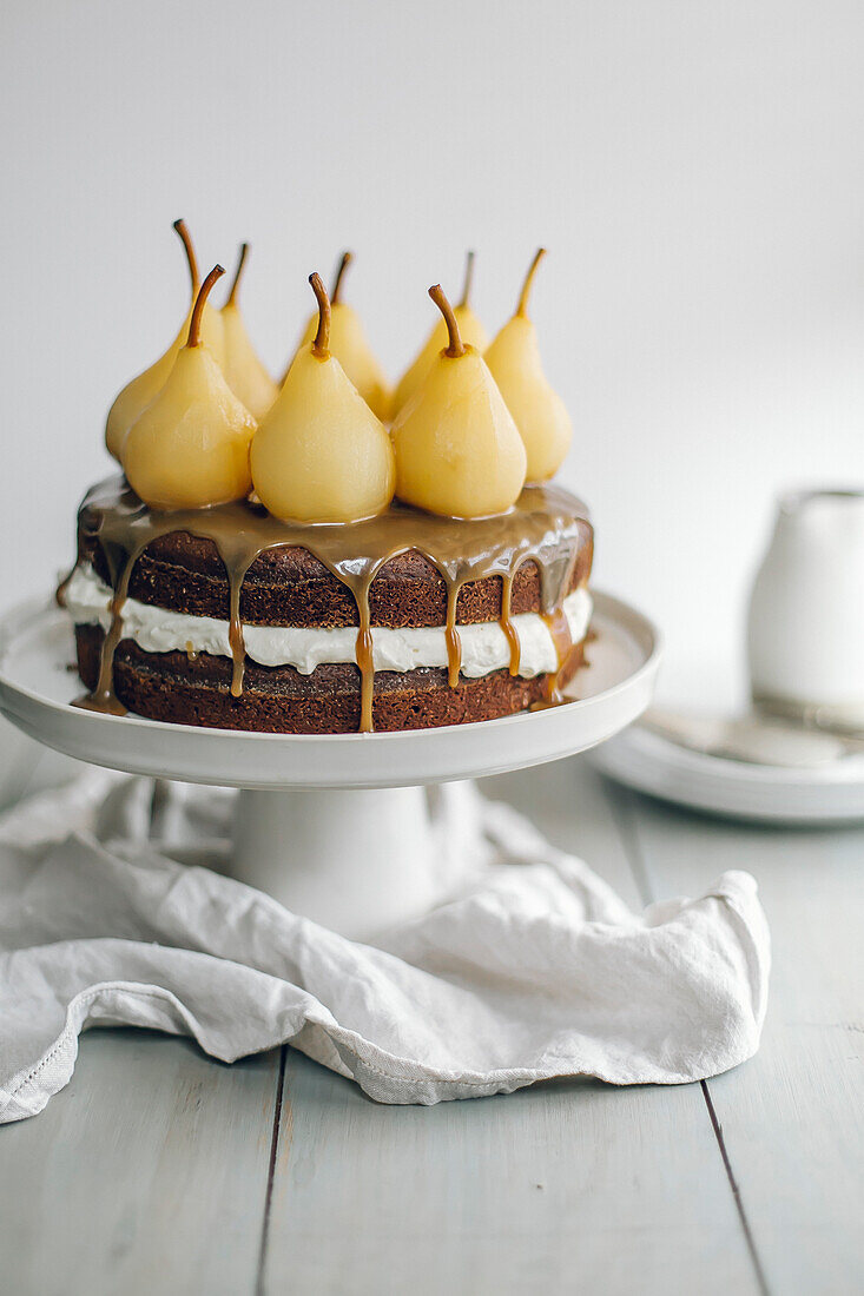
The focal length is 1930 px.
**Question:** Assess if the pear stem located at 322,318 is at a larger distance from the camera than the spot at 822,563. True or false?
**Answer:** false

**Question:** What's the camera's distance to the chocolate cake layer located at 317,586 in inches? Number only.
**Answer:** 29.6

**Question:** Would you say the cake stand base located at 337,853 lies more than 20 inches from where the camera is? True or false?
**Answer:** true

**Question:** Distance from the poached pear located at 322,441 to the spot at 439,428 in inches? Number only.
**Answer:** 1.9

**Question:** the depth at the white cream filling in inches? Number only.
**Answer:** 29.8

